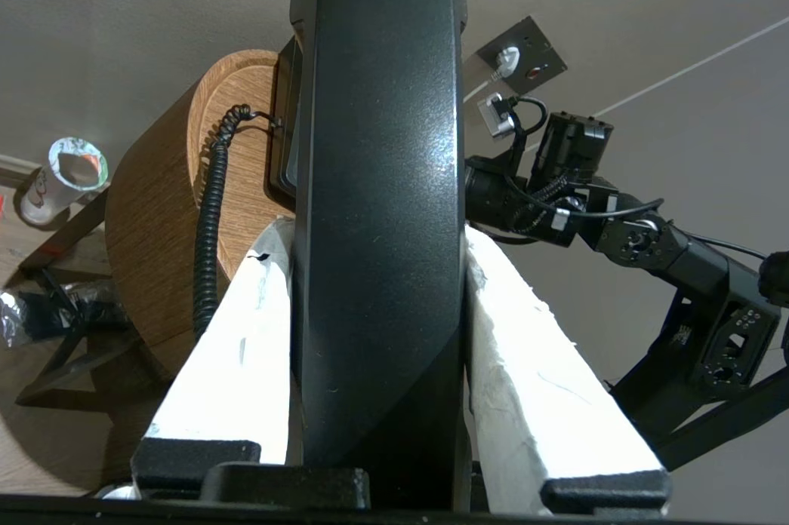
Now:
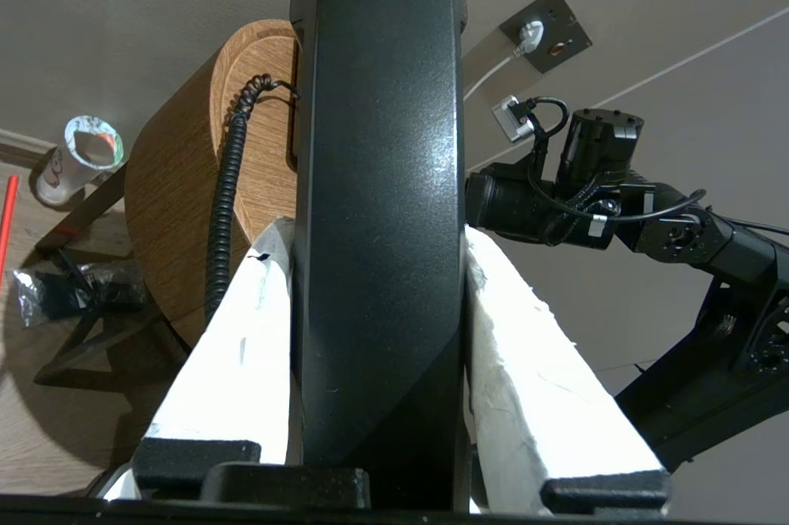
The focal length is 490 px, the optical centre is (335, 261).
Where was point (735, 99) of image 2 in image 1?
[705, 122]
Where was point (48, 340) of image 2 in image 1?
[31, 361]
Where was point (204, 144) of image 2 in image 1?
[181, 176]
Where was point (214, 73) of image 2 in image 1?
[192, 106]
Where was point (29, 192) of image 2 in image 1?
[13, 212]
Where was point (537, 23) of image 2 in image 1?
[514, 49]
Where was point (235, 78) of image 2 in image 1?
[213, 109]
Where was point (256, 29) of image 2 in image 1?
[235, 60]
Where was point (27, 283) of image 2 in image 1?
[10, 303]
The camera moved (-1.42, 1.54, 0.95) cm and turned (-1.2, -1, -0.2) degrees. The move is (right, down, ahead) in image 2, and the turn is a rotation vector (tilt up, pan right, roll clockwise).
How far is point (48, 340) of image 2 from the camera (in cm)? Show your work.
Match in image 1: (31, 361)
Lens distortion: small
With the camera's turn undone = (31, 361) rotated by (1.2, 1, 0.2) degrees = (44, 348)
Disparity in y = 348 - 340 = 8 px, too small to triangulate
Depth: about 83.3 cm
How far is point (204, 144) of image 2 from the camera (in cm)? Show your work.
Match in image 1: (181, 176)
Lens distortion: small
With the camera's turn undone = (181, 176) rotated by (1.2, 1, 0.2) degrees = (190, 165)
Disparity in y = 165 - 144 = 21 px
Pixels from centre = 165 - 261 = -96 px
Depth = (focal length * move down - pixels from centre * move ahead) / disparity = (490 * 1.54 - (-96) * 0.95) / 21 = (754.6 - (-91.2)) / 21 = 845.8 / 21 = 40.3 cm
